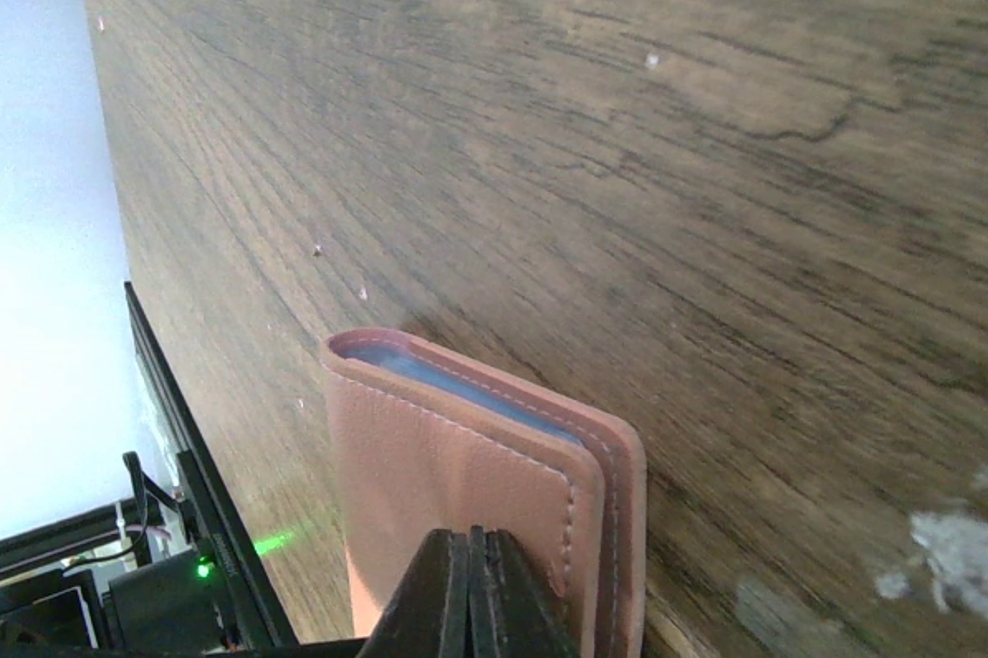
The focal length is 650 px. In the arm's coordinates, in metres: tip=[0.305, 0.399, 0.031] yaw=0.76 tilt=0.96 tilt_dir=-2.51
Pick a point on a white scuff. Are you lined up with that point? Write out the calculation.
White scuff: pixel (955, 539)
Going straight down, the gripper lands at: (481, 561)
Offset right in the picture ≈ 0.050 m
Offset up in the picture ≈ 0.027 m
Picture right, in the arm's axes = (cos(yaw), sin(yaw)) = (cos(0.76), sin(0.76)) = (0.725, 0.689)
Picture up, in the arm's axes = (-sin(yaw), cos(yaw)) = (-0.689, 0.725)
Move = offset right × picture right + offset up × picture up = 0.050 × (0.725, 0.689) + 0.027 × (-0.689, 0.725) = (0.018, 0.054) m
Target = tip + move = (0.305, 0.399) + (0.018, 0.054) = (0.323, 0.453) m
Length of the move = √(0.018² + 0.054²) = 0.057 m
Lined up (within 0.02 m)? 0.057 ≥ 0.02, so no
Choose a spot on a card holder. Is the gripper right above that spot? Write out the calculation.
Card holder: pixel (449, 442)
Going straight down, the gripper lands at: (481, 561)
Offset right in the picture ≈ -0.008 m
Offset up in the picture ≈ 0.016 m
Picture right, in the arm's axes = (cos(yaw), sin(yaw)) = (cos(0.76), sin(0.76)) = (0.725, 0.689)
Picture up, in the arm's axes = (-sin(yaw), cos(yaw)) = (-0.689, 0.725)
Move = offset right × picture right + offset up × picture up = -0.008 × (0.725, 0.689) + 0.016 × (-0.689, 0.725) = (-0.017, 0.006) m
Target = tip + move = (0.305, 0.399) + (-0.017, 0.006) = (0.288, 0.405) m
Length of the move = √((-0.017)² + 0.006²) = 0.018 m
Lined up (within 0.02 m)? 0.018 < 0.02, so yes
